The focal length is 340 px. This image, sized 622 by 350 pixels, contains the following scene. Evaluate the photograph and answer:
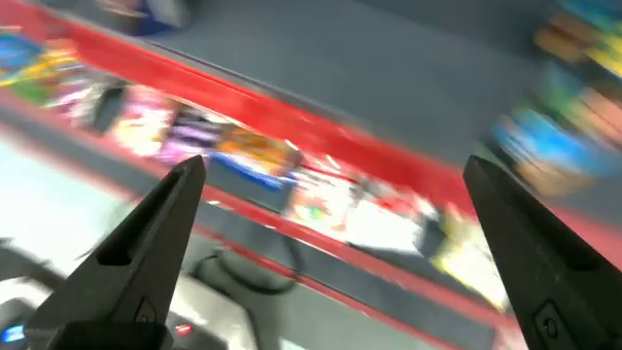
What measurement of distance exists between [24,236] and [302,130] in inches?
49.56

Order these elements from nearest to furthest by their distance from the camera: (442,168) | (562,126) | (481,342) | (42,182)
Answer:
(562,126) < (442,168) < (481,342) < (42,182)

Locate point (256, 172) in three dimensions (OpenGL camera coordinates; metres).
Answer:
(-0.109, 0.004, -0.685)

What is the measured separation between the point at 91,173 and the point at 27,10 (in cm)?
90.2

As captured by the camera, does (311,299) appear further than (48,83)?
Yes

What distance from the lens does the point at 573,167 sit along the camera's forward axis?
9.58 inches

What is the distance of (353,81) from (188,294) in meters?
0.822

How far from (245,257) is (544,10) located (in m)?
0.980

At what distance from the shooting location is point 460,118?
29.6 cm

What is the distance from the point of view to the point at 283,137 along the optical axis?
0.325 meters

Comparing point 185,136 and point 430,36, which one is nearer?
point 430,36

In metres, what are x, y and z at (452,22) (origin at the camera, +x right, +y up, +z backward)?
(0.143, 0.154, -0.345)

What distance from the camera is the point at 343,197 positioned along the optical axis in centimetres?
67.1

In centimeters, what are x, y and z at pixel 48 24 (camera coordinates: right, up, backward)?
(-26.7, 15.4, -34.5)

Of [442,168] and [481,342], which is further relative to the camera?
[481,342]

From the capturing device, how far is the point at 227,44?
324 mm

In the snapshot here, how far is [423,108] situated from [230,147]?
47.9cm

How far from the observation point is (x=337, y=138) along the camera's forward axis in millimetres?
303

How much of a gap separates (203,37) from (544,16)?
13.55 inches

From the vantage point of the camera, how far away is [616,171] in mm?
278

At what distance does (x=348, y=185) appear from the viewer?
674 mm

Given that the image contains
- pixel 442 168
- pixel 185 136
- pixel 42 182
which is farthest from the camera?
pixel 42 182

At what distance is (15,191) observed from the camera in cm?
115.6
